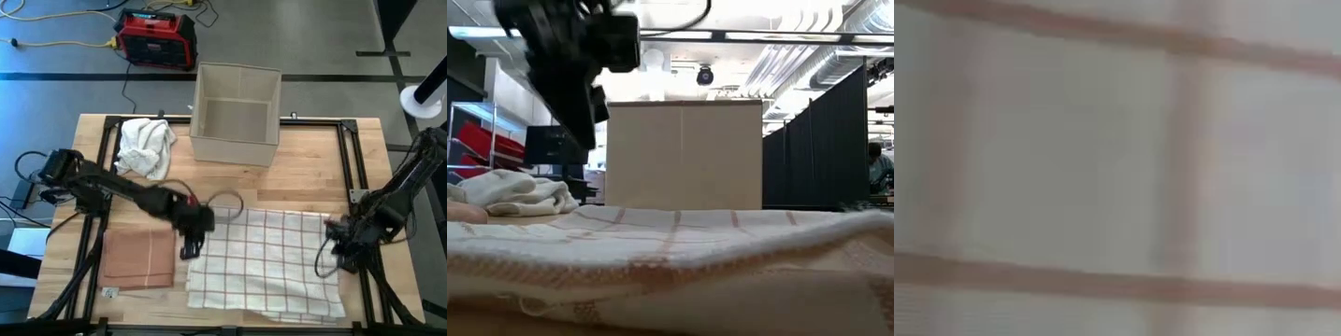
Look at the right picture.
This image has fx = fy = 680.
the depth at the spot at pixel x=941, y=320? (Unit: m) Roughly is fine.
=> ~0.18 meters
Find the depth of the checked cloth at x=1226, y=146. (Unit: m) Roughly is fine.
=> ~0.19 meters
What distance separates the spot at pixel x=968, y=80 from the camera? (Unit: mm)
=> ~186 millimeters
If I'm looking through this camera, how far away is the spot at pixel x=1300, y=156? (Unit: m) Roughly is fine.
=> ~0.19 meters
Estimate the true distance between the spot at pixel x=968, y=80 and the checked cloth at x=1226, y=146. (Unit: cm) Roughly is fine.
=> ~7 centimeters
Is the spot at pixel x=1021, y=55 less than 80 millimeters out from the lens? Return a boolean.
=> false
